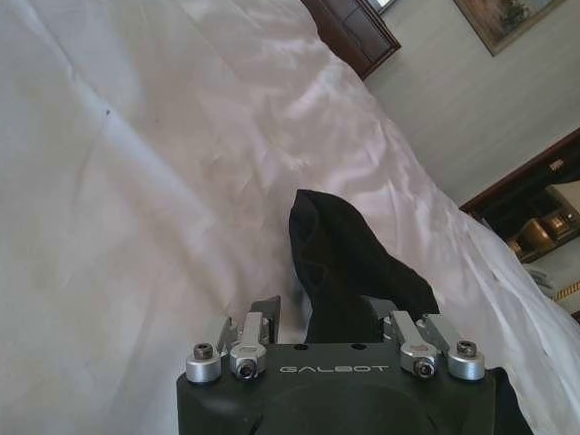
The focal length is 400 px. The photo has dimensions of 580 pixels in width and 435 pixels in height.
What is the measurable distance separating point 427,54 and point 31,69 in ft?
11.286

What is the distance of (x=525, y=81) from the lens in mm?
3124

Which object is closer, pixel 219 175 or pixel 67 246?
pixel 67 246

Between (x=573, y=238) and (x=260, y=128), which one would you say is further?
(x=573, y=238)

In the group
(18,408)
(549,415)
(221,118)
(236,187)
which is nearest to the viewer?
(18,408)

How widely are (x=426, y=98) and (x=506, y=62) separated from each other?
2.153 ft

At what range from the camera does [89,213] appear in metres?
0.168

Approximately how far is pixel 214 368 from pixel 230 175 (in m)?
0.181

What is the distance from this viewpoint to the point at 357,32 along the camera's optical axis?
2.711m

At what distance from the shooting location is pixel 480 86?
319.1cm

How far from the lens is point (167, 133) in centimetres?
24.2

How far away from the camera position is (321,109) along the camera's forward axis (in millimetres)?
630

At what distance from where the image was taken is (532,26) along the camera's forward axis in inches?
116.03

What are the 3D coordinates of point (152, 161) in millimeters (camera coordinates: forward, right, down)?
(216, -75, -30)

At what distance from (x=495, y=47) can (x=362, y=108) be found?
2703 millimetres

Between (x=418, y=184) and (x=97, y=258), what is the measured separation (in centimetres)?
96.3

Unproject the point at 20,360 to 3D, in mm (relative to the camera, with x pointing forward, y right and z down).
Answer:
(120, -81, 43)

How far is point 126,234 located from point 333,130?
0.489 meters

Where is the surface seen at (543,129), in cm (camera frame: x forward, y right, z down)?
(326.5, 214.8, -74.6)

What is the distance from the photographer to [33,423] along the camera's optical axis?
11.5cm

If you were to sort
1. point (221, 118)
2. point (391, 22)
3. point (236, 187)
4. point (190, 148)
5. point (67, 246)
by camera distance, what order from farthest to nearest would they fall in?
point (391, 22)
point (221, 118)
point (236, 187)
point (190, 148)
point (67, 246)

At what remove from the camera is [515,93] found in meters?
3.176

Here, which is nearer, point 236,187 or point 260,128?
point 236,187
